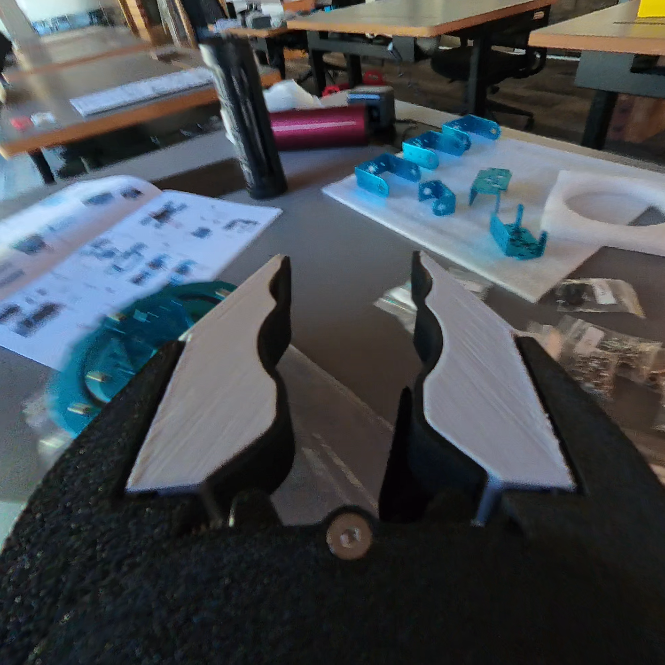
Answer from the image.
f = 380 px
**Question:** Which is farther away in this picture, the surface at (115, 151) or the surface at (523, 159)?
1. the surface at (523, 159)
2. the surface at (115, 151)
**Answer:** 2. the surface at (115, 151)

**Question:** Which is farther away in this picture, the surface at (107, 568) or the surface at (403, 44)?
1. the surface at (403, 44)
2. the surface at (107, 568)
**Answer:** 1. the surface at (403, 44)

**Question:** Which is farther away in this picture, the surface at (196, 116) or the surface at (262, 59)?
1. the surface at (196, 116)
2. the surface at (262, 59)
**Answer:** 2. the surface at (262, 59)

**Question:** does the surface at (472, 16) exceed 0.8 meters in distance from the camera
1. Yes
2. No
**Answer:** 1. Yes

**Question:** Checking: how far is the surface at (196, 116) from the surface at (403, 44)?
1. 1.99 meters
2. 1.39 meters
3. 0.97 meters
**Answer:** 3. 0.97 meters

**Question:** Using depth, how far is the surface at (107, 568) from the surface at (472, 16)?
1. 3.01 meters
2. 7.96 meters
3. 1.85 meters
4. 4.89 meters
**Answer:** 3. 1.85 meters

